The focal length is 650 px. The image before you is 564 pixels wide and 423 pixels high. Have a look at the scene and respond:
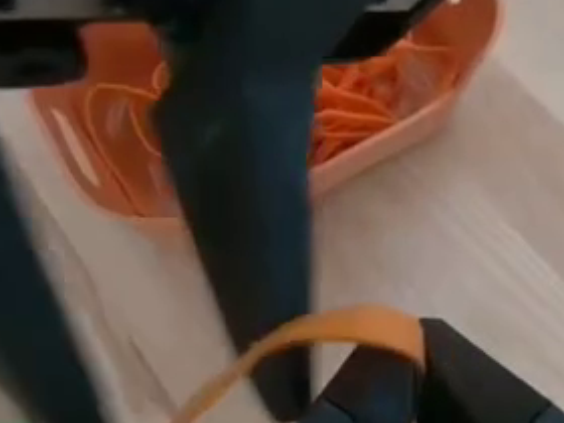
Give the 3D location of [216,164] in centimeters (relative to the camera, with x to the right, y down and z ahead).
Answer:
(-1.2, -0.9, 12.2)

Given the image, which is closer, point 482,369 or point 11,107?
point 482,369

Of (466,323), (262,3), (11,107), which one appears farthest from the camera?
(11,107)

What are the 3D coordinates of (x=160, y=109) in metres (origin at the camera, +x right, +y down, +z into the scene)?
(-0.025, -0.022, 0.144)

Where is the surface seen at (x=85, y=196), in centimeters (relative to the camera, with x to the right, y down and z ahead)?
(-5.7, -0.4, 20.2)

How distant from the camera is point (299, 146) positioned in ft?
0.37

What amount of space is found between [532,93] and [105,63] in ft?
0.57

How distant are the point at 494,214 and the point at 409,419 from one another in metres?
0.19

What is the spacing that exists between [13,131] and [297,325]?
0.22 m

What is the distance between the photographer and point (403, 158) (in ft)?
0.86

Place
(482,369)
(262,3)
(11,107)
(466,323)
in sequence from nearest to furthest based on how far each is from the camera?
(482,369), (262,3), (466,323), (11,107)

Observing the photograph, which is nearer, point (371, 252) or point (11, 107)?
point (371, 252)

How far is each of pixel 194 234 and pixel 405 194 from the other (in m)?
0.14

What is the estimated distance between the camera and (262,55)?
0.11 metres

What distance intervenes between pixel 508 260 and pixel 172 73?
6.11 inches

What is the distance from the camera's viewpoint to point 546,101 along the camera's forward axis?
0.27 meters

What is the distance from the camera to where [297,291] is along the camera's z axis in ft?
0.36

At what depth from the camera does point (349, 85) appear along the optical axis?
0.25m

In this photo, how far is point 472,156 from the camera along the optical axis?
0.851 feet

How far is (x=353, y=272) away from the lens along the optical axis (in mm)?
246

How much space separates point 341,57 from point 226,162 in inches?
2.68

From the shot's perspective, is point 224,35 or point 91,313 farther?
point 91,313

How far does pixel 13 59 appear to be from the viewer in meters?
0.14
